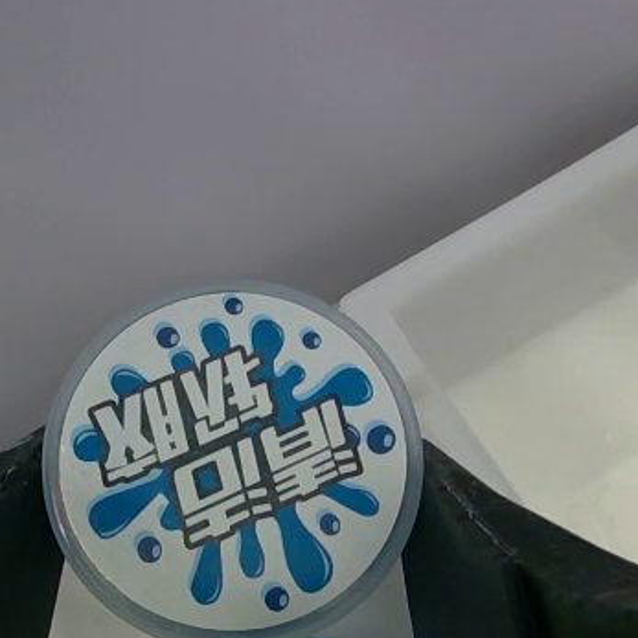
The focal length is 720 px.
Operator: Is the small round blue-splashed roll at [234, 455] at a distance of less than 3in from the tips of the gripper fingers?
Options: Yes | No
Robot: Yes
